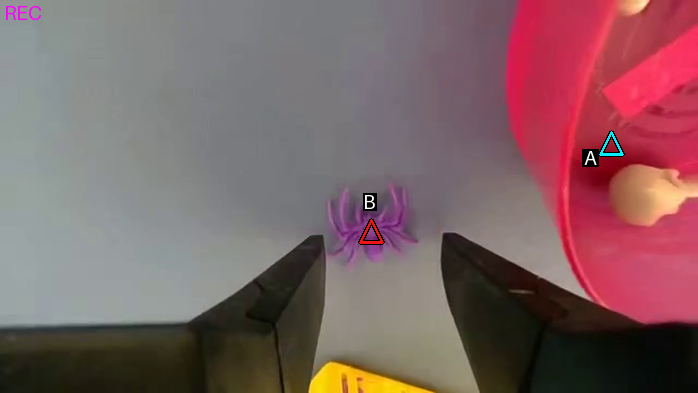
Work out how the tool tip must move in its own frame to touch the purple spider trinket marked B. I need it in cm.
Left 0.3 cm, up 0.5 cm and forward 0.7 cm.
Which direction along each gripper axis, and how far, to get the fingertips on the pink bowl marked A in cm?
Right 6.2 cm, up 3.6 cm and back 0.1 cm.
